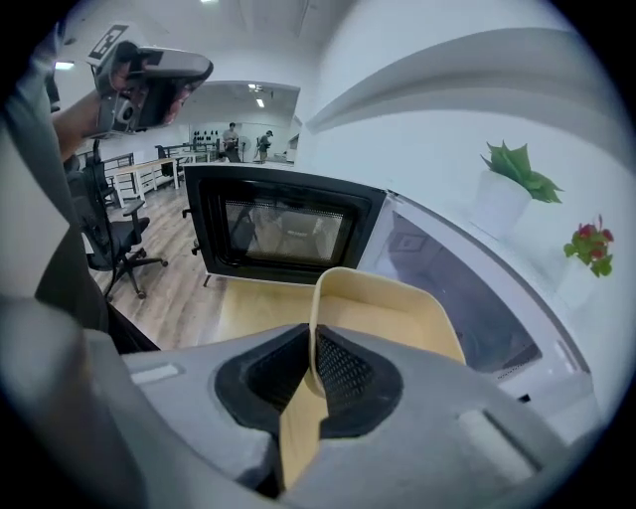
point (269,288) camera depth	33.7 centimeters
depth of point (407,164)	53.2 centimeters
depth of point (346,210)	25.6 centimeters
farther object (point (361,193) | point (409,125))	Point (409,125)
